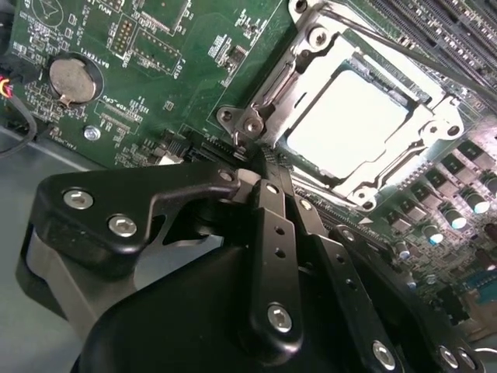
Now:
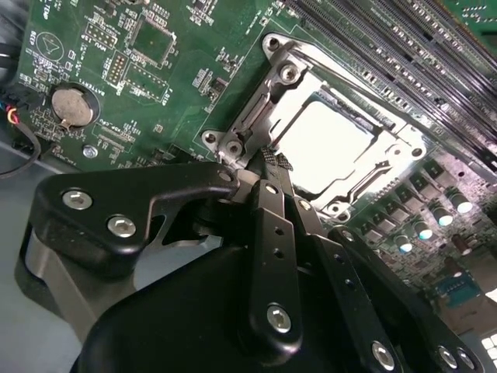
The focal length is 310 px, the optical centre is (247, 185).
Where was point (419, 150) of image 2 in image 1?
[456, 128]
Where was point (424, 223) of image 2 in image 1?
[456, 211]
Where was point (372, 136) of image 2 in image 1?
[406, 111]
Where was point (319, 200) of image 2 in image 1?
[344, 185]
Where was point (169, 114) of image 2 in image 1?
[181, 89]
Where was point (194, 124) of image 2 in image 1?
[209, 101]
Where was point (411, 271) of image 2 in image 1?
[439, 265]
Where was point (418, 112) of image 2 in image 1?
[458, 84]
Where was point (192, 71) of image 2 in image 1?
[209, 39]
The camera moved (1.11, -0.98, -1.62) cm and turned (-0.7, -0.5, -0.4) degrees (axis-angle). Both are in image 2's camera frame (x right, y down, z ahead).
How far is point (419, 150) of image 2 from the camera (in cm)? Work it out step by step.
Same point in image 1: (456, 128)
Lens distortion: small
Without the rotation = (456, 128) rotated by (0.7, 0.5, 0.4) degrees = (461, 125)
Parallax in x = 461 - 419 = 42 px
Pixels from centre = 461 - 247 = 214 px
Depth = (focal length * move right - pixels from centre * move ahead) / parallax = (310 * 1.11 - 214 * (-1.62)) / 42 = (344.1 - (-346.68)) / 42 = 690.78 / 42 = 16.4 cm
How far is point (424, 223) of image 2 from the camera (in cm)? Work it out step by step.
Same point in image 1: (456, 211)
Lens distortion: small
Without the rotation = (456, 211) rotated by (0.7, 0.5, 0.4) degrees = (460, 209)
Parallax in x = 460 - 424 = 36 px
Pixels from centre = 460 - 247 = 213 px
Depth = (focal length * move right - pixels from centre * move ahead) / parallax = (310 * 1.11 - 213 * (-1.62)) / 36 = (344.1 - (-345.06)) / 36 = 689.16 / 36 = 19.1 cm
